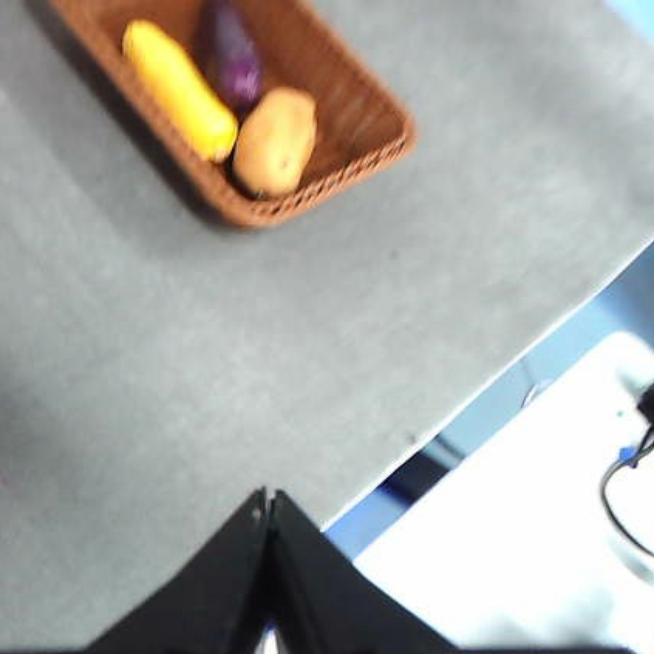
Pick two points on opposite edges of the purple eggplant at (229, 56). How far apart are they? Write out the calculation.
True size ≈ 4.0 cm
Edge pixels: (209, 57), (258, 56)
Apparent size = sqrt((258 - 209)^2 + (57 - 56)^2) = 49 px
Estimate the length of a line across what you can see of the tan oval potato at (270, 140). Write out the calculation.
True size ≈ 5.5 cm
Edge pixels: (240, 130), (309, 153)
Apparent size = sqrt((309 - 240)^2 + (153 - 130)^2) = 73 px
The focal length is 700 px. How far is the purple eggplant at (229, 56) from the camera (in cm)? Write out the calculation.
Distance from the camera = focal length * true size / apparent size = 700 * 4.0 / 49 = 57.1 cm
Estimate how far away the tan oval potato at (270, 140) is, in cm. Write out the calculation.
Distance from the camera = focal length * true size / apparent size = 700 * 5.5 / 73 = 52.7 cm
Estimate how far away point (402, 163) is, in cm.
62.3
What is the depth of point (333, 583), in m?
0.094
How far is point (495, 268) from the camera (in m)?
0.601
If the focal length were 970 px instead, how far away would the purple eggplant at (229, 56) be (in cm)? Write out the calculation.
Distance from the camera = focal length * true size / apparent size = 970 * 4.0 / 49 = 79.2 cm
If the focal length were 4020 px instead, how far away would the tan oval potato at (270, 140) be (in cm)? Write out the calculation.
Distance from the camera = focal length * true size / apparent size = 4020 * 5.5 / 73 = 302.9 cm
